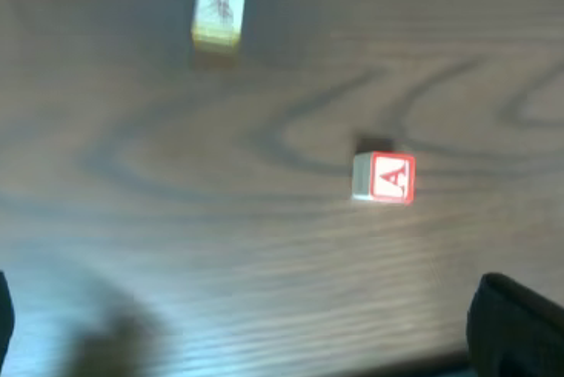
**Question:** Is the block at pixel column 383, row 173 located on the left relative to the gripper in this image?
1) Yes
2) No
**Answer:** 2

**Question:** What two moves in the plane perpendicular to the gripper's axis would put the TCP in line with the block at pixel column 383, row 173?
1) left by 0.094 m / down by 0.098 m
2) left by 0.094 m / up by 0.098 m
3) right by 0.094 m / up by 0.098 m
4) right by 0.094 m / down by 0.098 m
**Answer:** 4

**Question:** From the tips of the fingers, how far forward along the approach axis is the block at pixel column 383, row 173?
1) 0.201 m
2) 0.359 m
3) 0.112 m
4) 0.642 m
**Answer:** 1

